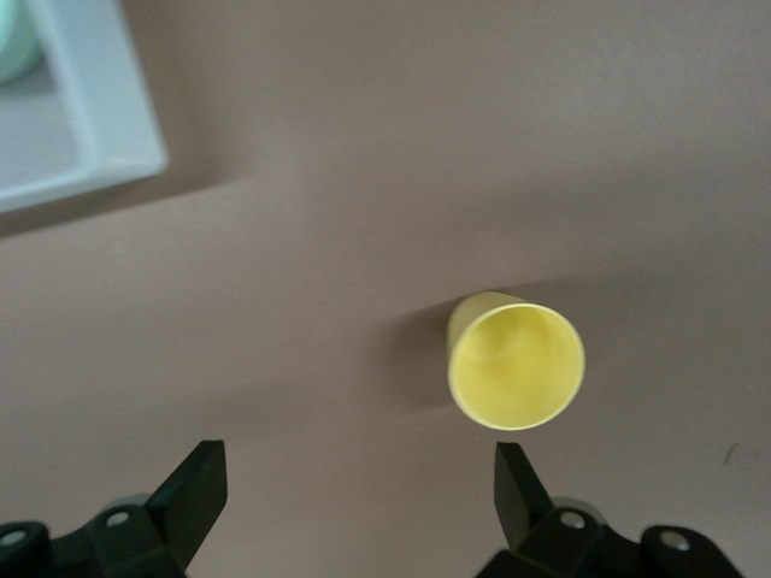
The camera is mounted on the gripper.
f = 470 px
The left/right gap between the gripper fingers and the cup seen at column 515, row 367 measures 3.9 in to the right.
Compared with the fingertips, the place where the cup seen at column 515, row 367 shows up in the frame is higher.
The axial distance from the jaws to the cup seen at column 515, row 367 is 6.4 in.
